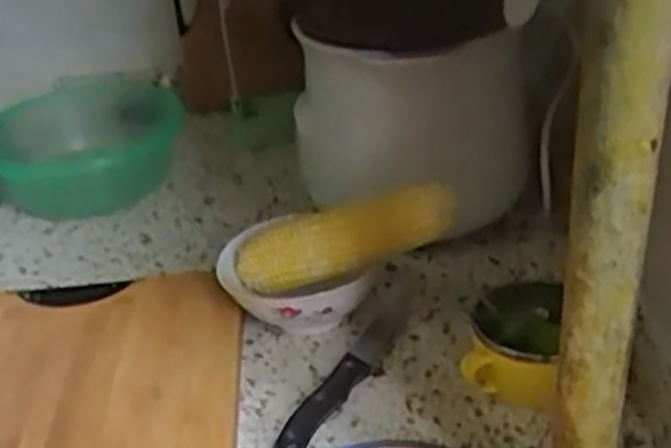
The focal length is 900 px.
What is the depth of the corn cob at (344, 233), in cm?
69.0
